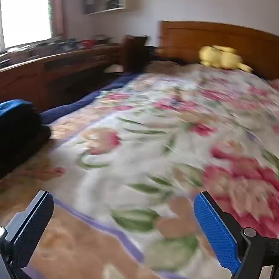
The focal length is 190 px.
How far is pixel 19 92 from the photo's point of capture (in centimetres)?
105.5

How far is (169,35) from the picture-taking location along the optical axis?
1.727 meters

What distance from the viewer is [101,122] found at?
2.063ft

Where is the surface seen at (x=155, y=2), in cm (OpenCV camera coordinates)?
(20.9, -153.1, 167.2)

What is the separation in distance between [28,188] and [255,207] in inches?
17.80

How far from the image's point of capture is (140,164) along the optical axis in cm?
42.0

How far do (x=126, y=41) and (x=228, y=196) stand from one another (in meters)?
1.304

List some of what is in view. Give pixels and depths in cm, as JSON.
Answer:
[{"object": "blanket", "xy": [185, 148], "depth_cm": 48.6}, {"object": "long wooden desk", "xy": [34, 78], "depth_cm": 113.8}, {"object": "yellow plush toy", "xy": [221, 56], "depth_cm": 141.5}]

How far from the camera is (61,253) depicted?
0.208 meters

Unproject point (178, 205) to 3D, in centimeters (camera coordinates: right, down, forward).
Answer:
(7.1, 11.6, 30.9)

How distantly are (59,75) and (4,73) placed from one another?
50.4 cm

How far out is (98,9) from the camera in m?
1.752

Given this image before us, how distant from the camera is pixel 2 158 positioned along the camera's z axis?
0.383 metres

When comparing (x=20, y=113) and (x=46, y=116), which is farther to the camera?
(x=46, y=116)

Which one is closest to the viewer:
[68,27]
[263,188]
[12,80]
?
[263,188]

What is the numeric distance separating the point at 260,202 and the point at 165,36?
6.183 feet

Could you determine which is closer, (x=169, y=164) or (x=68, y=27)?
(x=169, y=164)

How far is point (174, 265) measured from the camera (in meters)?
0.209
